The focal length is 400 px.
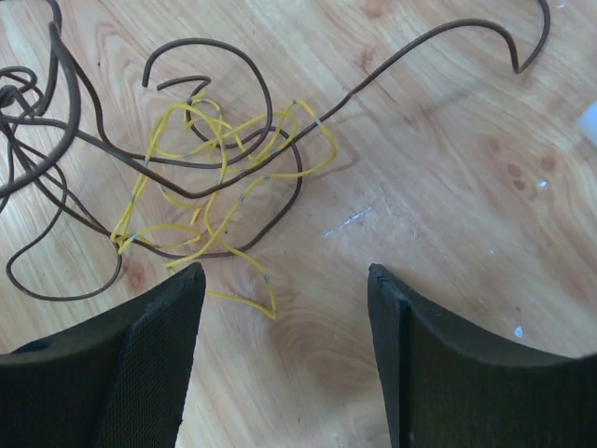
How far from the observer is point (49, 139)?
8.52 inches

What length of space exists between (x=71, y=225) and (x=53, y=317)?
0.158 ft

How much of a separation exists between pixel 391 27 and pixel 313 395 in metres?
0.15

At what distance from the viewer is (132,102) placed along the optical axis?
7.84 inches

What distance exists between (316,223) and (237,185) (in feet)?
0.13

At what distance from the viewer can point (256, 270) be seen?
0.17m

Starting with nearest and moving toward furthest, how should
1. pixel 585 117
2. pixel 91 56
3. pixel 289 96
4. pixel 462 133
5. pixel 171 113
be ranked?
pixel 585 117 → pixel 462 133 → pixel 289 96 → pixel 171 113 → pixel 91 56

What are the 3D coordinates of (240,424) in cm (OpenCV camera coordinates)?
(-2.4, 8.3, 16.7)

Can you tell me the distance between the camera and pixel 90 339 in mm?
79

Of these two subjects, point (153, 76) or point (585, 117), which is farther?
point (153, 76)

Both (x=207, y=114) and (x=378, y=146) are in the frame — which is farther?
(x=207, y=114)

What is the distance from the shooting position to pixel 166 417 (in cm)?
10.8

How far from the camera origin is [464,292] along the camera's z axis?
0.464ft

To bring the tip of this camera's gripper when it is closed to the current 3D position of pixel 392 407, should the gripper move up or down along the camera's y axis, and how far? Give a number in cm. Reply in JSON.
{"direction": "down", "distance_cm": 3.2}

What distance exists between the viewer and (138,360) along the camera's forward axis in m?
0.09

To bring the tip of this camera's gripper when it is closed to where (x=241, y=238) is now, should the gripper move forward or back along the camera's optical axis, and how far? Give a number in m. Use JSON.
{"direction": "forward", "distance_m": 0.024}

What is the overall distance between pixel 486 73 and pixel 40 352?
0.16m

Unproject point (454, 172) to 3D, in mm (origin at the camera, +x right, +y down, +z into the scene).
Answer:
(57, -19, 146)

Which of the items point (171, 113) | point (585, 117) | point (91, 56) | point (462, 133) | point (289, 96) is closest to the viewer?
point (585, 117)

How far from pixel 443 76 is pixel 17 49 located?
0.776 ft

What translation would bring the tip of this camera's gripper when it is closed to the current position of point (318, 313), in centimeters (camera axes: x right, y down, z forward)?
(1.2, 1.7, 1.0)

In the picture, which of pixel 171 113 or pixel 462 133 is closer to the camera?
pixel 462 133

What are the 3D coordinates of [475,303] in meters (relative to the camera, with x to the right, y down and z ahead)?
(0.062, 0.028, 0.140)

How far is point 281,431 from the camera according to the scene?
0.527 feet

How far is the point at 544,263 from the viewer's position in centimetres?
13.4

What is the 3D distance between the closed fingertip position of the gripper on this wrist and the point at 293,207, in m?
0.03

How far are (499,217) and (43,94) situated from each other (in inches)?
9.22
